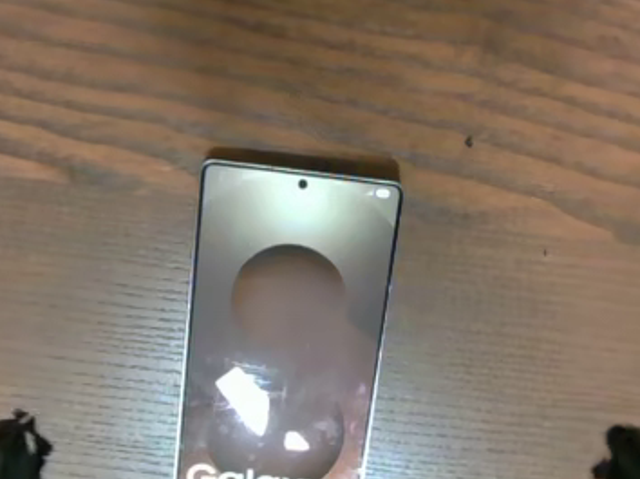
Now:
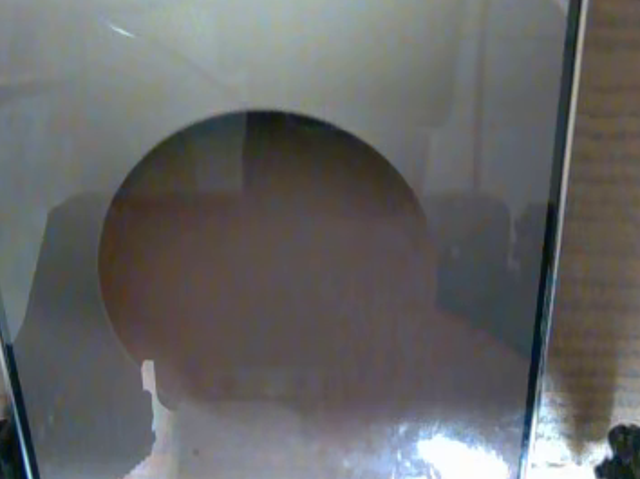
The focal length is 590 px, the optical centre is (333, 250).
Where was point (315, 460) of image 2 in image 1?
[295, 375]
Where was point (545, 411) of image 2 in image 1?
[388, 372]
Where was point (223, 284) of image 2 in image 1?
[272, 301]
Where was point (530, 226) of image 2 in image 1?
[380, 294]
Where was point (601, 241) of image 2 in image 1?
[411, 304]
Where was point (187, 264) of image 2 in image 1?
[261, 293]
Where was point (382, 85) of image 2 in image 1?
[335, 242]
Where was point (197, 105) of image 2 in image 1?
[275, 241]
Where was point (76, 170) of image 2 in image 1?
[231, 256]
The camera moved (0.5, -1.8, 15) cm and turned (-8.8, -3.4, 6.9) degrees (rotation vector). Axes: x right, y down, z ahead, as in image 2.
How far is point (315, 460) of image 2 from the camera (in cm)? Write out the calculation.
In image 1: (295, 375)
Lens distortion: small
With the camera's turn undone = (295, 375) rotated by (8.8, 3.4, -6.9) degrees = (340, 284)
Shift in y = 284 - 460 = -176 px
Pixels from centre = 284 - 250 = 34 px
Depth = (focal length * move down - pixels from centre * move ahead) / shift = (590 * (-1.8) - 34 * 15) / (-176) = (-1062 - 510) / (-176) = -1572 / (-176) = 8.9 cm
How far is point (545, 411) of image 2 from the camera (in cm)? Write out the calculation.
In image 1: (388, 372)
Lens distortion: small
With the camera's turn undone = (388, 372) rotated by (8.8, 3.4, -6.9) degrees = (431, 271)
Shift in y = 271 - 411 = -140 px
Pixels from centre = 271 - 250 = 21 px
Depth = (focal length * move down - pixels from centre * move ahead) / shift = (590 * (-1.8) - 21 * 15) / (-140) = (-1062 - 315) / (-140) = -1377 / (-140) = 9.8 cm
